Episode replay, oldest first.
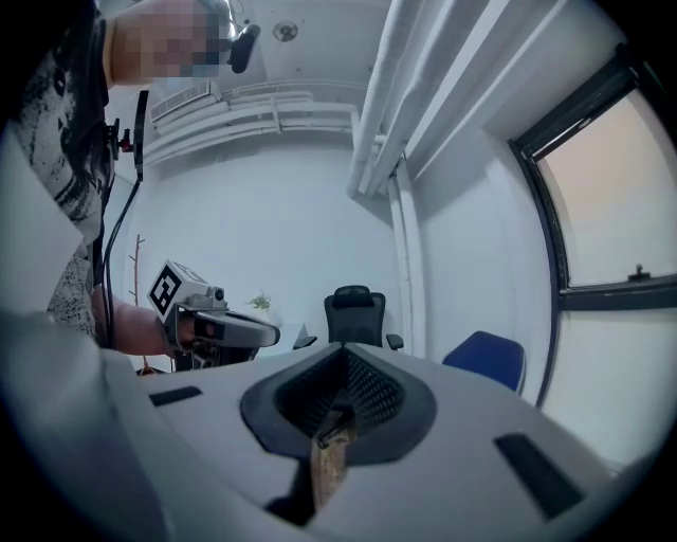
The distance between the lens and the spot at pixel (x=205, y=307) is 19 cm.
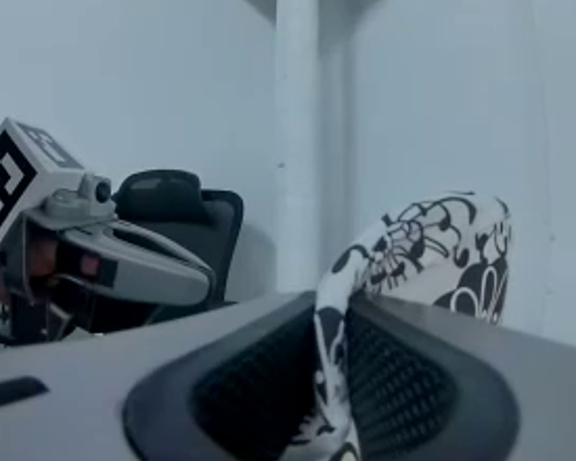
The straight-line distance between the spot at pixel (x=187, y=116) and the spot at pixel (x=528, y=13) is 116 cm.
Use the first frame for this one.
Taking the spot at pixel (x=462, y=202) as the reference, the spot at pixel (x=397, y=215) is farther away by 44 cm.
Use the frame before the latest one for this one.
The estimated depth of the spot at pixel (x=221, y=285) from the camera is 136 cm.
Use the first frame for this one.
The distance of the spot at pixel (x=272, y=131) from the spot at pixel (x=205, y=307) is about 200 cm.
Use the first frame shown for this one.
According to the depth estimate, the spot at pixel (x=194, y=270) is 135 cm from the camera.
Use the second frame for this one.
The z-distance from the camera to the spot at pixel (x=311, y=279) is 85 cm.
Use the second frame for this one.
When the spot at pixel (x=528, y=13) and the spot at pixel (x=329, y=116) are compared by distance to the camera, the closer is the spot at pixel (x=528, y=13).
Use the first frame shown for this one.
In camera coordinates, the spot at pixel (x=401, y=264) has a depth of 118 cm.
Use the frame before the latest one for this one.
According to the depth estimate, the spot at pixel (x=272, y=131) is 135 cm from the camera.
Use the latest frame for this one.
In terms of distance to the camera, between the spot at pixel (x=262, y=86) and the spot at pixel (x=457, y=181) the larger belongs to the spot at pixel (x=262, y=86).
